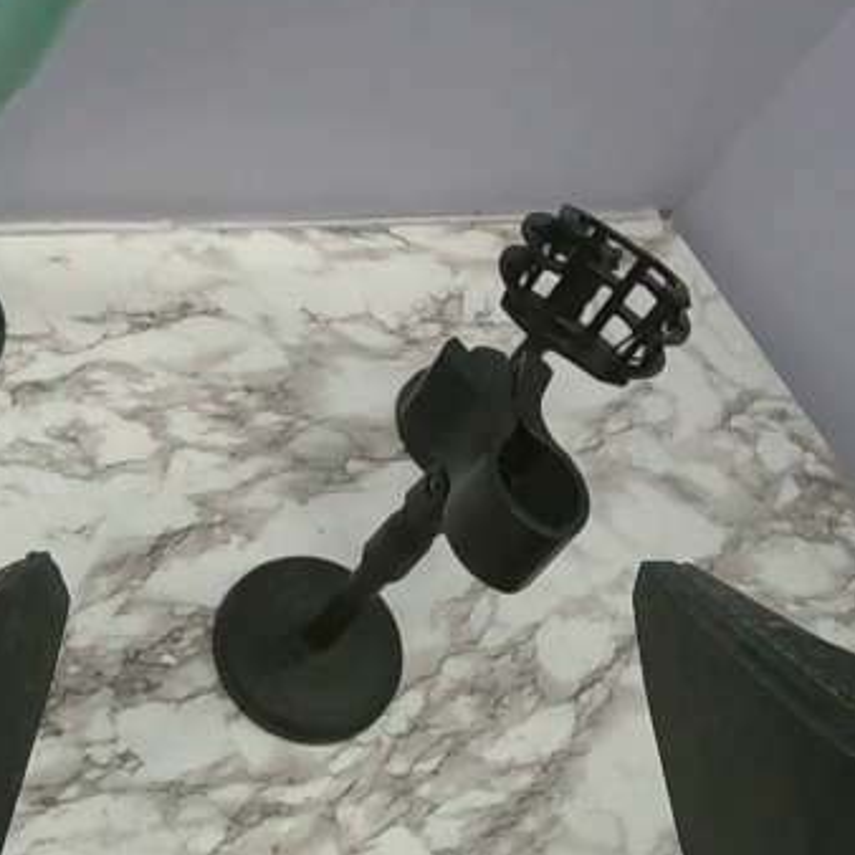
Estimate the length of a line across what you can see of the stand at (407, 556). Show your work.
Physical span ≈ 32.4 cm
Edges: (269, 730), (649, 254)
Span in the image = √((649 − 269)² + (730 − 254)²) = 609 px
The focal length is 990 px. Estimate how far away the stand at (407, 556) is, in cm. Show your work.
Distance = focal length × physical span ÷ span in the image = 990 × 32.4 ÷ 609 = 52.7 cm
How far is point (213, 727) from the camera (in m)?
0.52
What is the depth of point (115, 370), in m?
0.62
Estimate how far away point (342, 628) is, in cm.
53.1
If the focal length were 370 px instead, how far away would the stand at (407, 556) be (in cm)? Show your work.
Distance = focal length × physical span ÷ span in the image = 370 × 32.4 ÷ 609 = 19.7 cm
